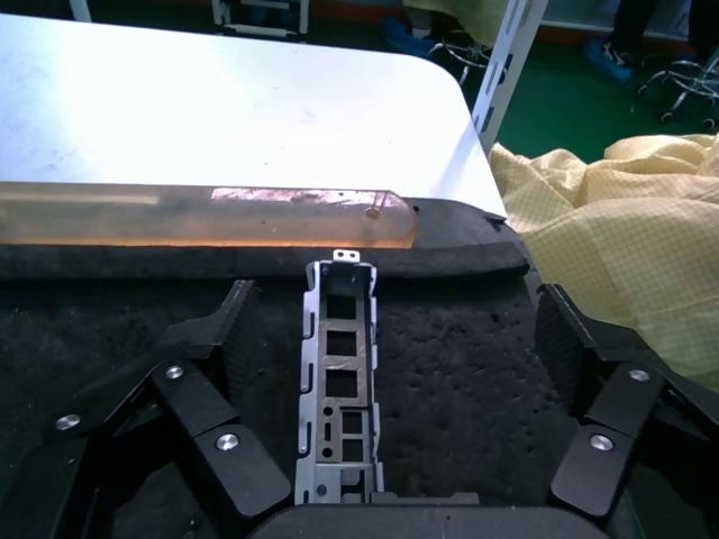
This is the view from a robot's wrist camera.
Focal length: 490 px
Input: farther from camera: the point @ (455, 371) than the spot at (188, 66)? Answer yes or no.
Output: No
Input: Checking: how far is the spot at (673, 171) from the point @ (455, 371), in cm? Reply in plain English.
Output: Approximately 34.8 cm.
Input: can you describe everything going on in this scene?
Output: a slotted metal bracket lies on a dark, worn-looking surface between two black gripper jaws. behind it are a long translucent amber bar and a white tabletop, with yellow checked fabric off to the right. in the background there's a green floor with wheeled chair bases and people's feet in blue shoe covers.
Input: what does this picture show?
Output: it shows a robot gripper's view of a long metal part with rectangular cutouts on a black work surface.
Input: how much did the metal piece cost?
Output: can't tell from the photo
